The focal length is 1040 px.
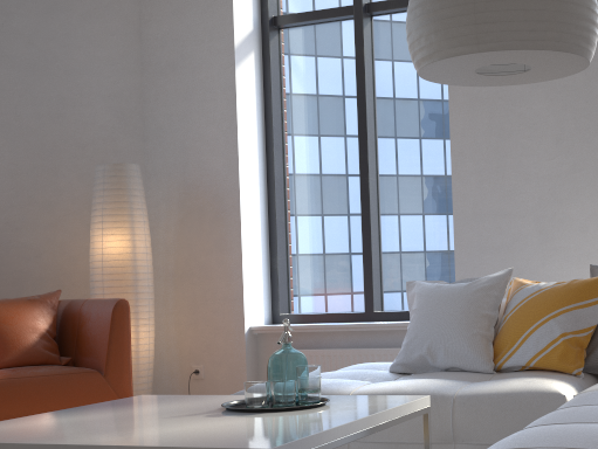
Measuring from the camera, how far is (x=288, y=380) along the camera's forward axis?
123 inches

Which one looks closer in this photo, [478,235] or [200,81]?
[478,235]

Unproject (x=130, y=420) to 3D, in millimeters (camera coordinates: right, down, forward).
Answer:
(-477, 558, 2979)

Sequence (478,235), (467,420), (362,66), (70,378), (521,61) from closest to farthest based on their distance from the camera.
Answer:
(521,61) → (467,420) → (70,378) → (478,235) → (362,66)

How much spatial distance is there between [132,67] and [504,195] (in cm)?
246

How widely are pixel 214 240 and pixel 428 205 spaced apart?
50.6 inches

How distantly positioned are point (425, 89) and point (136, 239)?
1.89 metres

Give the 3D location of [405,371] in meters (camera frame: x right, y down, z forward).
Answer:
(0.46, 0.63, 4.40)

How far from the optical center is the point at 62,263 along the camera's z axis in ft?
20.5

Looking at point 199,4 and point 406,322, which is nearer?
point 406,322

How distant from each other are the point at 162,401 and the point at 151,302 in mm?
2497

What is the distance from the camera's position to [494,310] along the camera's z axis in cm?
434

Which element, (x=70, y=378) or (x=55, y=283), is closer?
(x=70, y=378)

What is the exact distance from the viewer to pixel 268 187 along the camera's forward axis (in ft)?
21.2

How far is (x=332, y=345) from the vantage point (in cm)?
601

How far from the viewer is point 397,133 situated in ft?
20.5

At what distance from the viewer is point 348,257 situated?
6.34m

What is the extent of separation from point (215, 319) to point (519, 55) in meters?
3.52

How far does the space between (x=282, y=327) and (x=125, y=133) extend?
1.53 meters

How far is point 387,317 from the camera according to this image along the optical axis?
6.07 meters

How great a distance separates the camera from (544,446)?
227 centimetres

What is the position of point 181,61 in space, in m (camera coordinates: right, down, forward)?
(-0.69, -0.97, 6.37)

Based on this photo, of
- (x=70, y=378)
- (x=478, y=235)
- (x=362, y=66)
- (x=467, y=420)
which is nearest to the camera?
(x=467, y=420)
